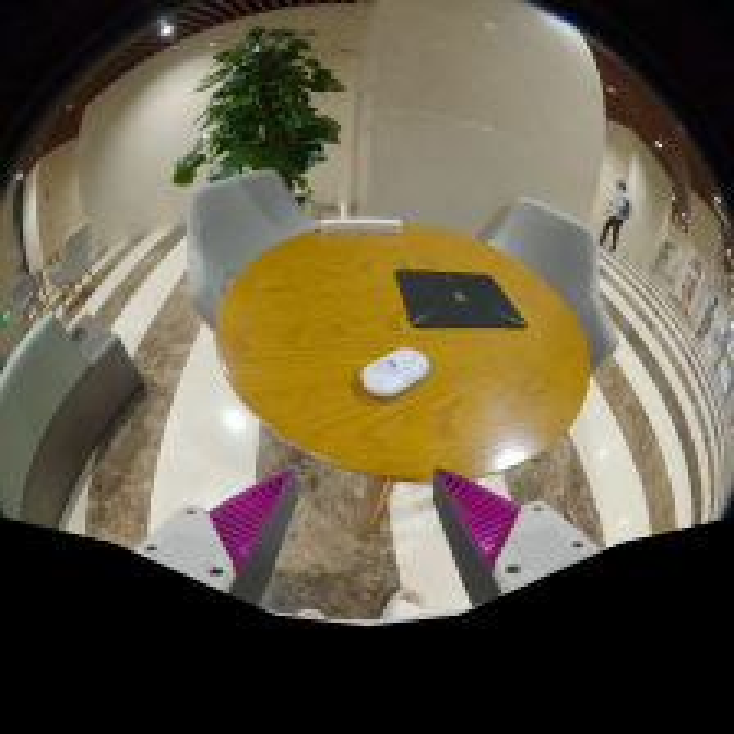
Which is at a greater distance from the camera, the white mouse seen at [394, 375] or the round wooden bench seen at [312, 329]? Reply in plain English.
Answer: It would be the round wooden bench.
How far off is the round wooden bench seen at [312, 329] from the floor seen at [198, 411]? Round it. Reply in plain English.
Answer: About 42 inches apart.
Given the floor seen at [198, 411] and the black square mat seen at [457, 299], return the one farther from the camera. Reply in plain English.
Answer: Farther: the floor
At what distance from the camera does the surface at [335, 240] appear? Round it. Reply in plain English.
Answer: Looks like 29 inches.
Please report the distance between the lens and the surface at [591, 427]. Round it. Reply in plain English.
Answer: I'd estimate 49 inches.
Estimate the distance that separates the white mouse seen at [394, 375] and the black square mat seen at [457, 299]. Round it. Reply in plain English.
Answer: It's about 11 inches.
